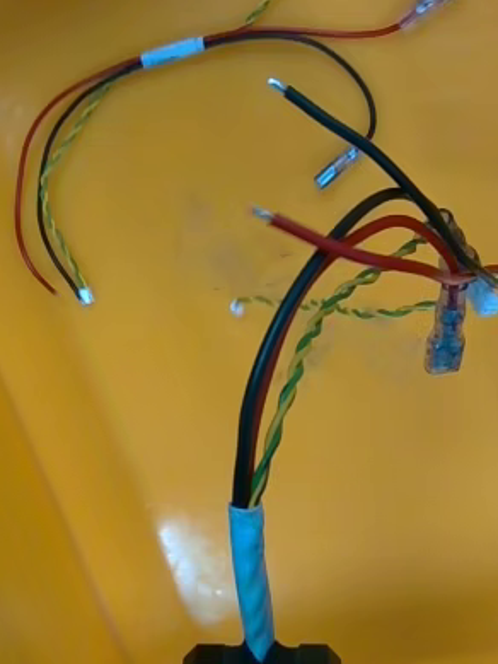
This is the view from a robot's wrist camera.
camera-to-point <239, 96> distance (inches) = 8.8
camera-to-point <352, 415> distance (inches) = 9.5
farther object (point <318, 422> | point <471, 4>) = point <318, 422>
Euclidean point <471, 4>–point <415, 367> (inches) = 4.5
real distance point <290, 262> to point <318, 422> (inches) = 2.3
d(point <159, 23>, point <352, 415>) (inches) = 5.9
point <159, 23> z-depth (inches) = 8.9
